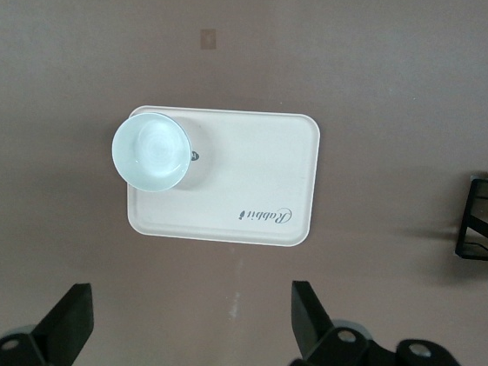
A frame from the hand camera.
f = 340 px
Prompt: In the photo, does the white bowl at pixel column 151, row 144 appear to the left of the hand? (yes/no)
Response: Yes

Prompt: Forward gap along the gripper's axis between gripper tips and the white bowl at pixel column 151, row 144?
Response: 38.0 centimeters

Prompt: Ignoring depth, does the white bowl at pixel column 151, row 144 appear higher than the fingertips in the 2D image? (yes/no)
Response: Yes

